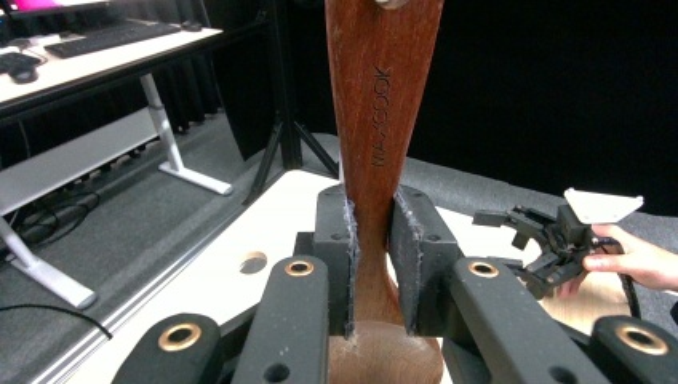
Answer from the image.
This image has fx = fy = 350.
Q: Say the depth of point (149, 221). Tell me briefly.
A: Around 1.65 metres.
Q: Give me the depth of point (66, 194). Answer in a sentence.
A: I'd say 1.82 metres.
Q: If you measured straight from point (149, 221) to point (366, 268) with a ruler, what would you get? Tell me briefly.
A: Straight line: 1.80 metres.
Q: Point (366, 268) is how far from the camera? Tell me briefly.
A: Close to 0.10 metres.
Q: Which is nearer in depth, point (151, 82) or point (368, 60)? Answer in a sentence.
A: Point (368, 60) is the nearer one.
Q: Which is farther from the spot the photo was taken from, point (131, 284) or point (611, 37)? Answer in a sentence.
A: Point (131, 284), it's more distant.
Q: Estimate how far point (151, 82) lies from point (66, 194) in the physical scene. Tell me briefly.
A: Roughly 0.78 metres.
